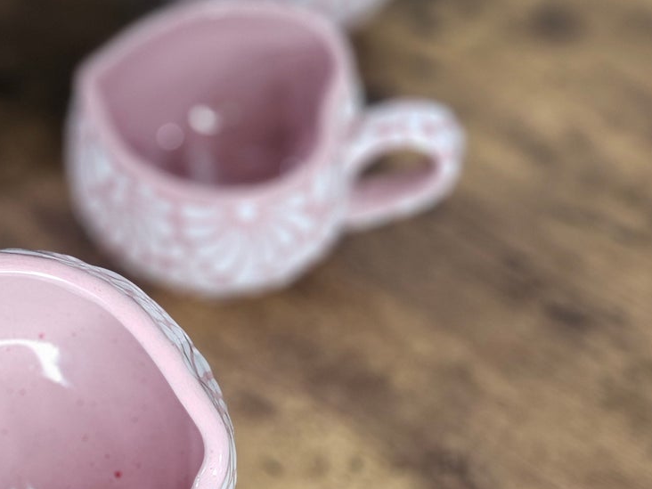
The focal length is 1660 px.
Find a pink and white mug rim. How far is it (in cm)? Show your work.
Location: (203, 9)
Opposite edges: (73, 95), (361, 88)
Size in the image = sqrt((361 - 73)**2 + (95 - 88)**2) = 288 px
Real size ~ 8.9 cm
Distance = focal length * real size / size in the image = 1660 * 8.9 / 288 = 51.3 cm
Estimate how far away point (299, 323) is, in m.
0.53
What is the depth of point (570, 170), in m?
0.57
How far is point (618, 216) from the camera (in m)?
0.56
